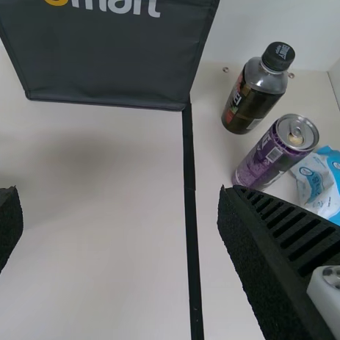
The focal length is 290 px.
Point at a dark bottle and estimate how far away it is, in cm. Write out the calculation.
Location: (257, 91)
Opposite edges: (237, 134), (283, 42)
Size in pixels = sqrt((283 - 237)^2 + (134 - 42)^2) = 103 px
Physical size ≈ 16.7 cm
Distance from the camera = focal length * physical size / size in pixels = 290 * 16.7 / 103 = 47.0 cm
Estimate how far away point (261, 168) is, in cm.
40.5
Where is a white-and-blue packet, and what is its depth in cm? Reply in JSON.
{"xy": [331, 188], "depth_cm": 41.6}
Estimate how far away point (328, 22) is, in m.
0.525
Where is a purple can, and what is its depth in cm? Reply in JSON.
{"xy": [272, 155], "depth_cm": 37.1}
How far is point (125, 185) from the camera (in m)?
0.471
